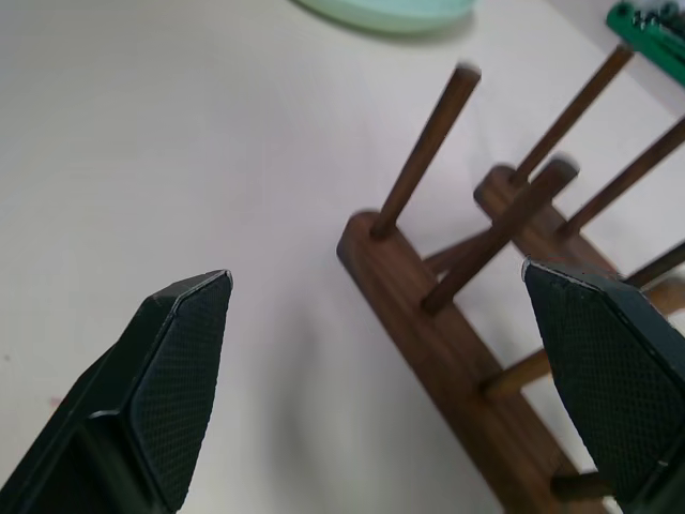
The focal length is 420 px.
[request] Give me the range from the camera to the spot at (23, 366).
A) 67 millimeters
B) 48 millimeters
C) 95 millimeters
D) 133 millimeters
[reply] D
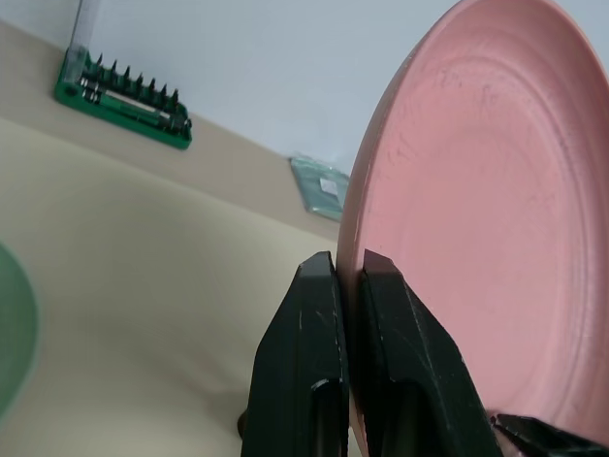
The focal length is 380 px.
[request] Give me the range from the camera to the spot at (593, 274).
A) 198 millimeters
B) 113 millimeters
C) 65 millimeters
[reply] A
